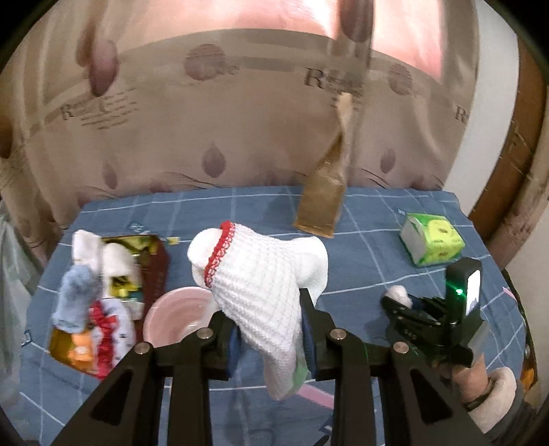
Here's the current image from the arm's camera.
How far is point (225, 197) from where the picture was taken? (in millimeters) 460 millimeters
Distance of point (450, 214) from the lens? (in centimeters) 47.8 centimeters
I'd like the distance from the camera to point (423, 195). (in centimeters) 52.5 centimeters
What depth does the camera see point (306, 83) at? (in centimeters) 33.2 centimeters
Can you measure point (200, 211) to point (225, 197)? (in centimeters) 6.8 centimeters
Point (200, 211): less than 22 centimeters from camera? no
